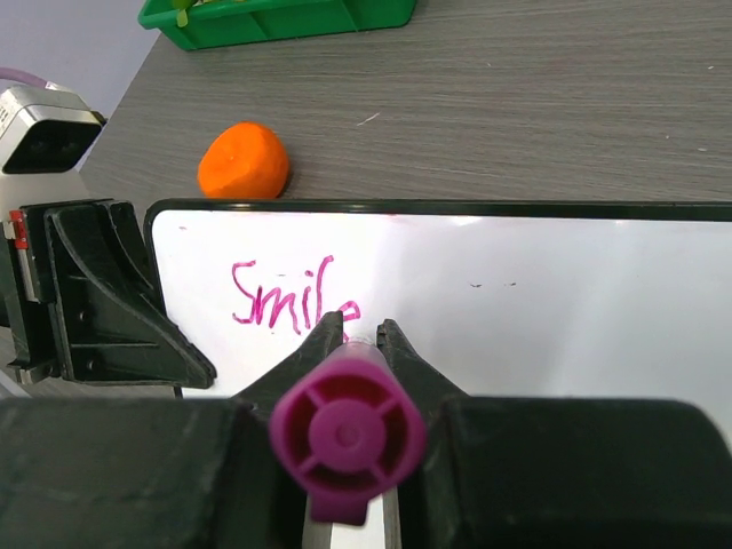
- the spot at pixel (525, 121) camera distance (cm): 33.8
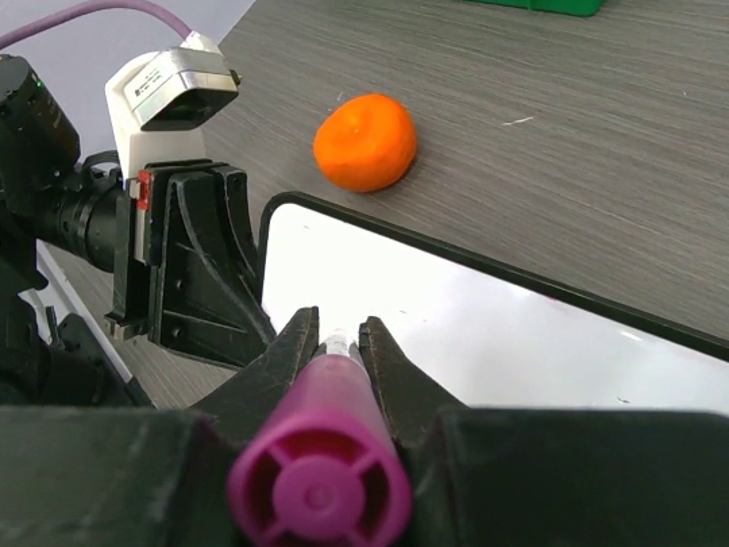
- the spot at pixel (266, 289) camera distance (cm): 28.9
